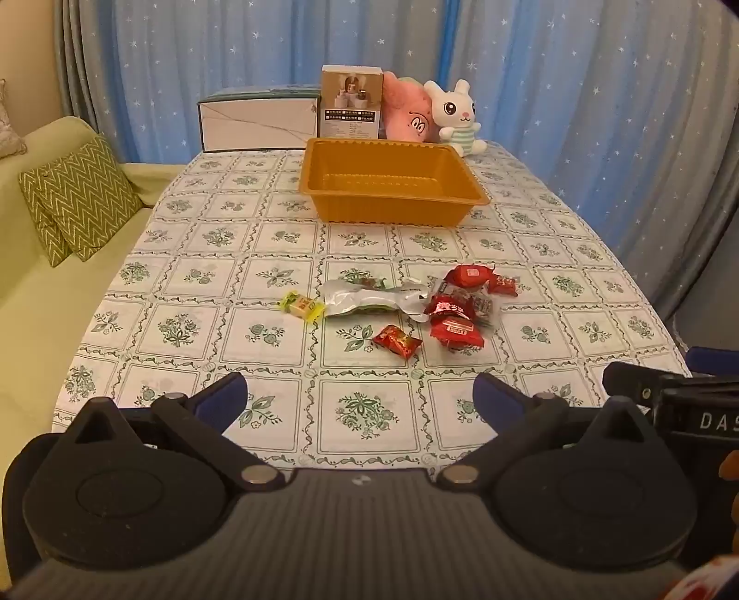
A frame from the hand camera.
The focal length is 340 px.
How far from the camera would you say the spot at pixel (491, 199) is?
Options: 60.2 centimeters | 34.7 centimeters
60.2 centimeters
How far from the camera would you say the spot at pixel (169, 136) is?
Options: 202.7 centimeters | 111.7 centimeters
111.7 centimeters
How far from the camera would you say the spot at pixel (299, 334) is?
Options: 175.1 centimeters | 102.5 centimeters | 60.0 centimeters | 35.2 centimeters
35.2 centimeters
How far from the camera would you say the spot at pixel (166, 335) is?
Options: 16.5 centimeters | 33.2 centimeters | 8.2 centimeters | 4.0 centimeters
33.2 centimeters
